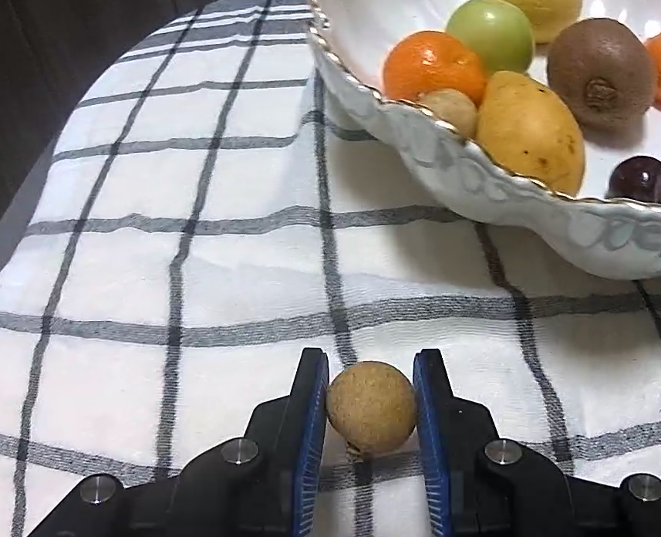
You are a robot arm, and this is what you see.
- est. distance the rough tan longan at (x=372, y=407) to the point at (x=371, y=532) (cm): 5
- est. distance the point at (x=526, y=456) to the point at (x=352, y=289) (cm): 10
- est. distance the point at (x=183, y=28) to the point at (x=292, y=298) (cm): 26
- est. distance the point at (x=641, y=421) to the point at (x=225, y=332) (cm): 15
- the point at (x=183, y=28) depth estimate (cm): 32
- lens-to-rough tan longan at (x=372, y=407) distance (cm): 11
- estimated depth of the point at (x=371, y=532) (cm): 12
